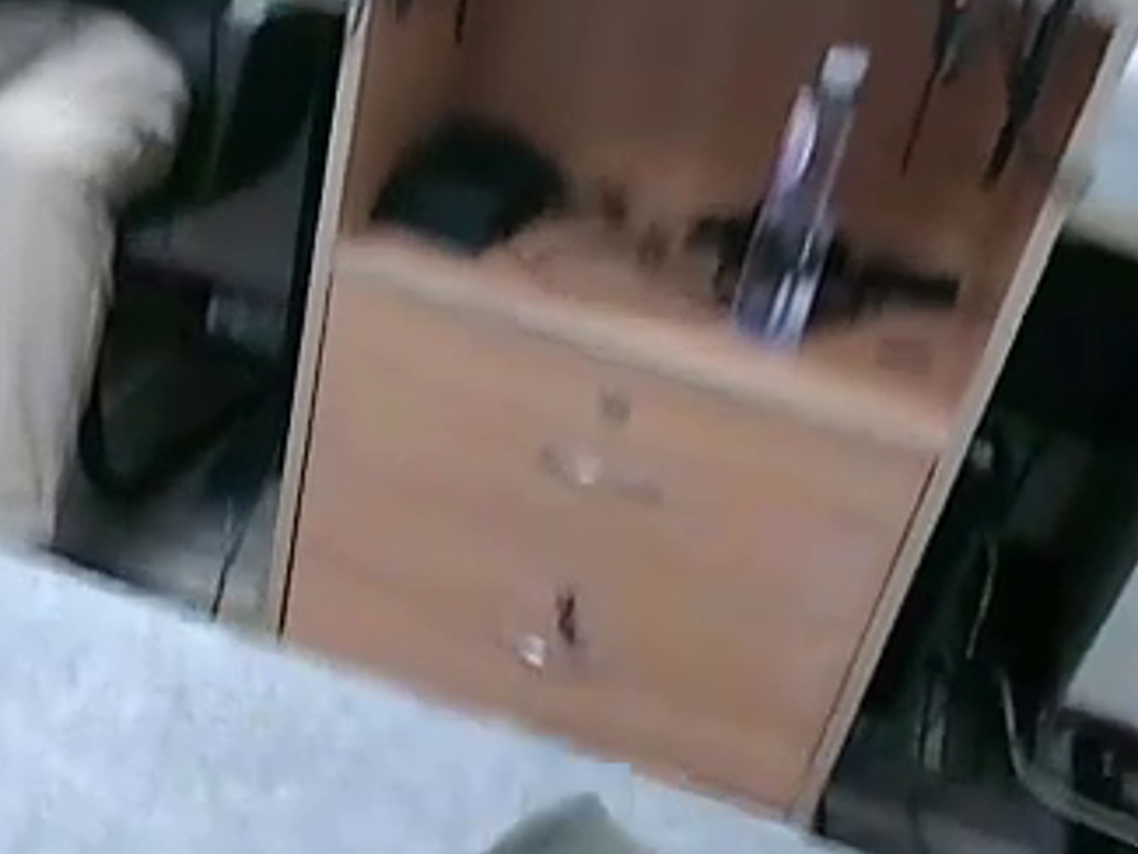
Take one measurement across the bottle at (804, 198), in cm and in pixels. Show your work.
True size ≈ 24.2 cm
Endpoints: (760, 341), (852, 47)
Size in pixels = √((852 - 760)² + (341 - 47)²) = 308 px
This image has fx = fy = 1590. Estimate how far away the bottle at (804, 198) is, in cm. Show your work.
Depth = focal length × true size / size in pixels = 1590 × 24.2 / 308 = 124.9 cm
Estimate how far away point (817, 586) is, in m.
1.364
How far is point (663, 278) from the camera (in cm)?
139.9
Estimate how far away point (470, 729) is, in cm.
60.7
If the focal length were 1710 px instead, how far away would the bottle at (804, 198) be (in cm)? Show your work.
Depth = focal length × true size / size in pixels = 1710 × 24.2 / 308 = 134.4 cm
